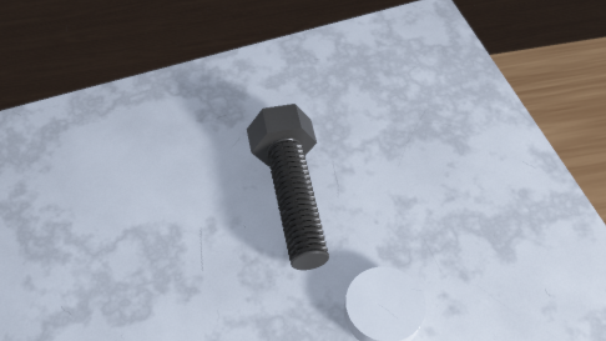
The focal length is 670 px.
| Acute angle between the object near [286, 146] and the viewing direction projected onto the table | 14 deg |
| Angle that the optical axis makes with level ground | 57 deg |
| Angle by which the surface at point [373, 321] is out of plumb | 90 deg |
